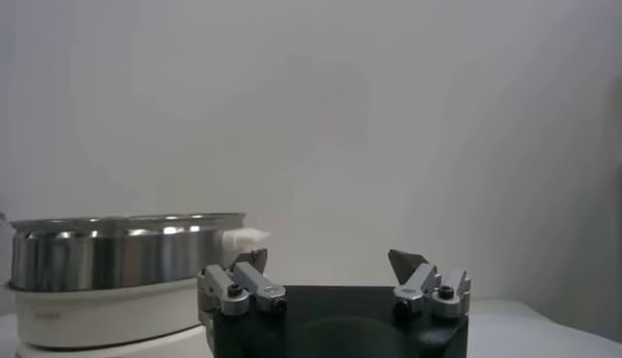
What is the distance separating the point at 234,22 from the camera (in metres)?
0.796

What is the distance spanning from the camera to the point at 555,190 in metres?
0.681

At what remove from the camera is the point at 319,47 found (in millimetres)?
763

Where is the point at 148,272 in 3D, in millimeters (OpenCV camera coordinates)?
(-177, 98, 337)

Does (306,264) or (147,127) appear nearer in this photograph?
(306,264)

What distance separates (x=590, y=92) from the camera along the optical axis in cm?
68.6

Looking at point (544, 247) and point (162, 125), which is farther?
point (162, 125)

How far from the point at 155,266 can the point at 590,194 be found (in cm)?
83.3

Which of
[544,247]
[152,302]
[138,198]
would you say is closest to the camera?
[152,302]

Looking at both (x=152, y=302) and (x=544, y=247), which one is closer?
(x=152, y=302)

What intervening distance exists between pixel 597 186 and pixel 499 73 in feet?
1.042

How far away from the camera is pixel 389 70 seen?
0.740m

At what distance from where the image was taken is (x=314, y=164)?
2.430 ft

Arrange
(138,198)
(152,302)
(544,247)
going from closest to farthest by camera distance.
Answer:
(152,302), (544,247), (138,198)

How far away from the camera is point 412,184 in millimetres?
711

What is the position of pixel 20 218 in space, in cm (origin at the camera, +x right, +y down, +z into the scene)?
(-79.8, 10.3, 85.8)

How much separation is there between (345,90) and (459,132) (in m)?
0.274

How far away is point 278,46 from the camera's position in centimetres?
77.6

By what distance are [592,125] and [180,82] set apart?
0.961 metres

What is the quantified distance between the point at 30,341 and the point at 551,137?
36.34 inches

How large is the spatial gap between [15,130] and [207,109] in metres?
0.567

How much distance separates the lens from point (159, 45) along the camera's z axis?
2.693 feet

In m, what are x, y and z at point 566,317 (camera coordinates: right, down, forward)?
(0.533, 0.290, 0.668)
